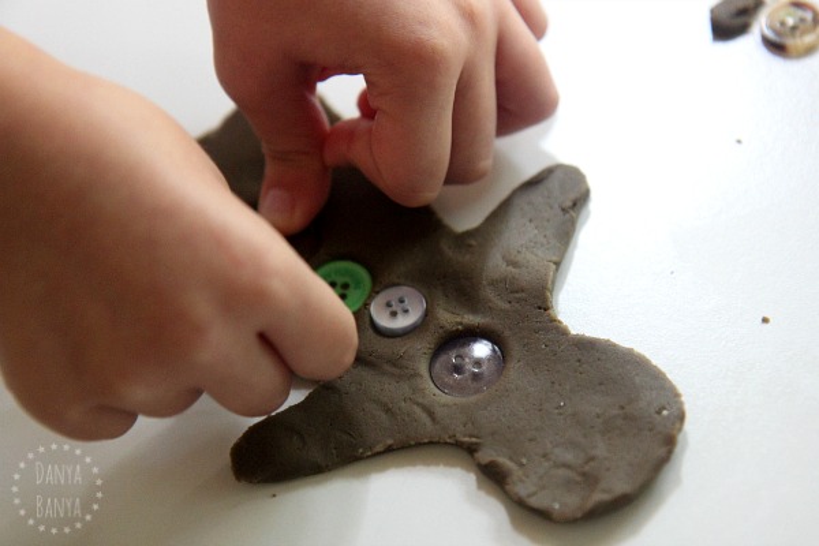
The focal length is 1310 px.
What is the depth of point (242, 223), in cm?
23.3
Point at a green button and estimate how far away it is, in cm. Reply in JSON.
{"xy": [347, 281], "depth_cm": 28.6}
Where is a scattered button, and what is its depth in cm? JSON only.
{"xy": [466, 366], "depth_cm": 26.5}
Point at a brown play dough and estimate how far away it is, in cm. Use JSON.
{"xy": [496, 296], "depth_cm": 27.2}
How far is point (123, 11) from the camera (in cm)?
36.6
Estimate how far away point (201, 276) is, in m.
0.229
